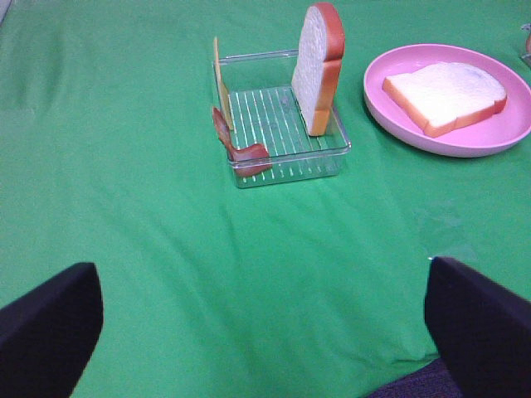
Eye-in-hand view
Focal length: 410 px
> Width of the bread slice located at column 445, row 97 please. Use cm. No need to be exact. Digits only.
13
